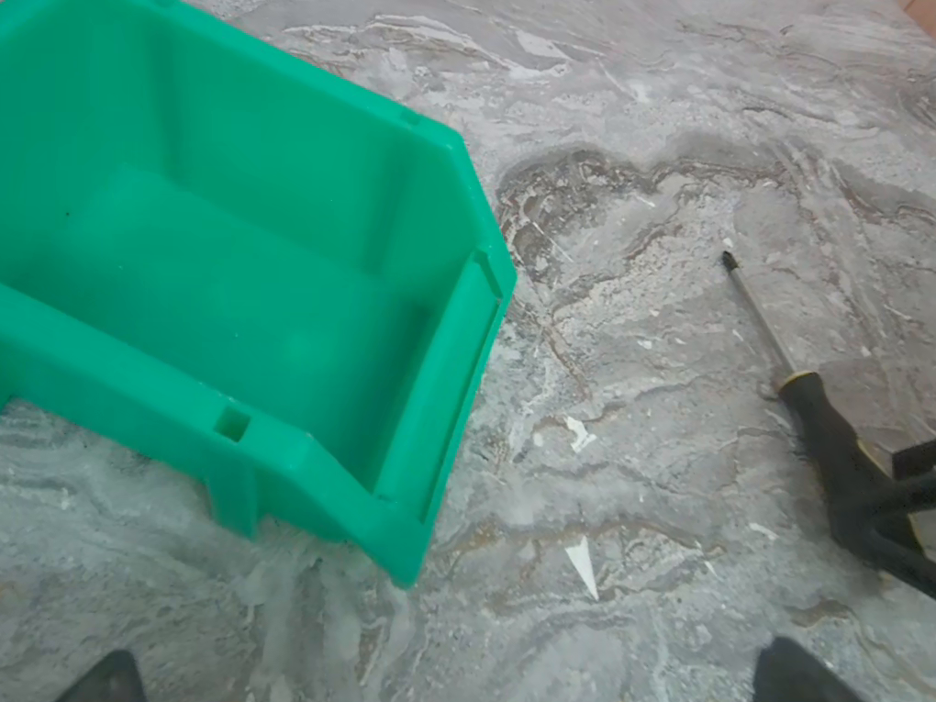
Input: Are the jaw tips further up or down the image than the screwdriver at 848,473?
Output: down
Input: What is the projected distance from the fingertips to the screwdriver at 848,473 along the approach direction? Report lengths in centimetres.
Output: 13.8 cm
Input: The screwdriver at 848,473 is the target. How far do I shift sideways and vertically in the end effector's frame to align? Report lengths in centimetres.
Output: right 16.3 cm, down 8.0 cm
